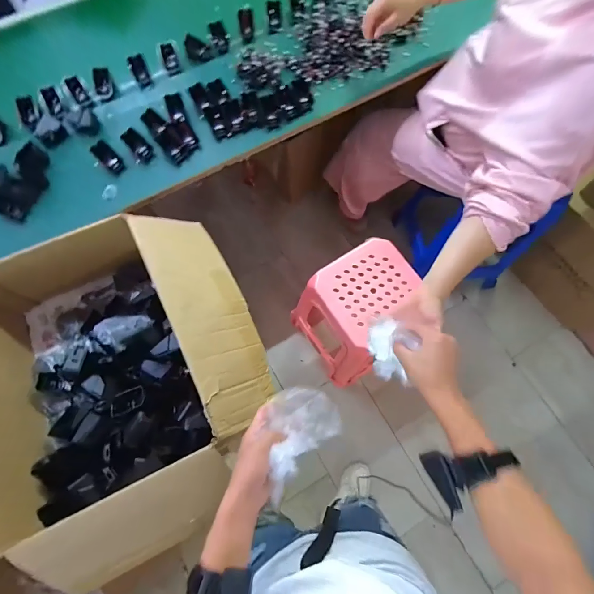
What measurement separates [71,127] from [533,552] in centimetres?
112.6

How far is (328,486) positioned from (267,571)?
87.1 centimetres

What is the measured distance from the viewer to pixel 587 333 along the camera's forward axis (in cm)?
134.5

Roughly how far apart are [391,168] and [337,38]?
1.656 ft

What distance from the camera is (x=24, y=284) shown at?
2.420 feet

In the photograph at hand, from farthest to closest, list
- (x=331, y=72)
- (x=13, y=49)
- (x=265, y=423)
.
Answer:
(x=13, y=49)
(x=331, y=72)
(x=265, y=423)

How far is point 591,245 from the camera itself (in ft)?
3.911

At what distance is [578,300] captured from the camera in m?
1.330

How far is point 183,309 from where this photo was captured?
63.9 centimetres

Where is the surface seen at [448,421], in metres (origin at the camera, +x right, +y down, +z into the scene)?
(0.199, 0.165, 0.434)

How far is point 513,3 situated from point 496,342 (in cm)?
109.7

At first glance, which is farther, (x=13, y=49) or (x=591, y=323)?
(x=591, y=323)

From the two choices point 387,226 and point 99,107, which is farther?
point 387,226

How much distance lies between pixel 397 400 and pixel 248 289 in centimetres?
76.4

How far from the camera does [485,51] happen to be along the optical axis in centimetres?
72.8

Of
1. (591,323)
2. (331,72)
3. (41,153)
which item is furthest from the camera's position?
(591,323)

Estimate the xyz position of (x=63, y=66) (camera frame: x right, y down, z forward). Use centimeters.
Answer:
(-76.9, -75.5, 110.8)

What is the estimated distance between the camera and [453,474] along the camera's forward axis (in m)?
0.416

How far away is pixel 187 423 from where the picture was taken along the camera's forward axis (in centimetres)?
62.5

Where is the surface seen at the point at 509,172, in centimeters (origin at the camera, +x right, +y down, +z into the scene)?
(39.7, -23.2, 63.2)

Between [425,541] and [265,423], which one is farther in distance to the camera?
[425,541]

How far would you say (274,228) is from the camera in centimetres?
156.0

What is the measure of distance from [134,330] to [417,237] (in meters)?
1.090
